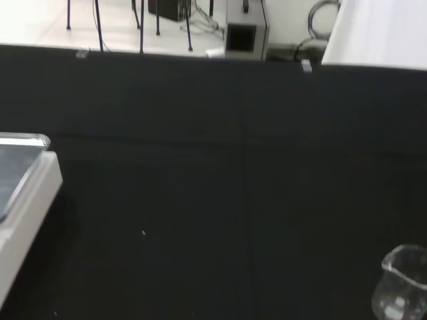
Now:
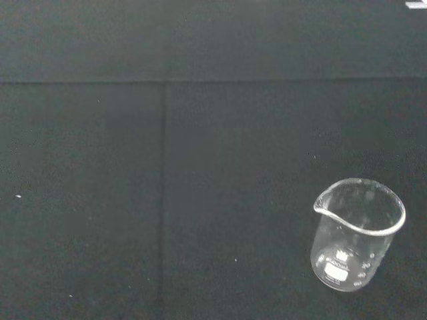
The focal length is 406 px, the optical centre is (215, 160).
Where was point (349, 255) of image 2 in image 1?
[405, 302]
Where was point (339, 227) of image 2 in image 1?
[401, 281]
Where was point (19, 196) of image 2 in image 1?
[143, 232]
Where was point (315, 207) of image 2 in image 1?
[383, 264]
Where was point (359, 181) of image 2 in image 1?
[416, 247]
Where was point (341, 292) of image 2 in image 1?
out of view
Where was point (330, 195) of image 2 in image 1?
[392, 255]
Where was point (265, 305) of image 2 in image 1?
out of view
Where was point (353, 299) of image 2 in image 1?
out of view
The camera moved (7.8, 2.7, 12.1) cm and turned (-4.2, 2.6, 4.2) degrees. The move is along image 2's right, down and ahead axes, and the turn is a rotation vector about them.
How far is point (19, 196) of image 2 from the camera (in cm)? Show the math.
Same point in image 1: (143, 232)
Lens distortion: small
Without the rotation = (143, 232) rotated by (4.2, -2.6, -4.2) degrees = (129, 208)
Disparity in x = 129 - 19 = 110 px
Pixels from centre = 129 - 215 = -86 px
Depth = (focal length * move right - pixels from centre * move ahead) / disparity = (406 * 7.8 - (-86) * 12.1) / 110 = (3166.8 - (-1040.6)) / 110 = 4207.4 / 110 = 38.2 cm
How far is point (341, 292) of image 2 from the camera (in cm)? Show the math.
Same point in image 1: out of view, so can't triangulate
Depth by eye ~ 32.2 cm
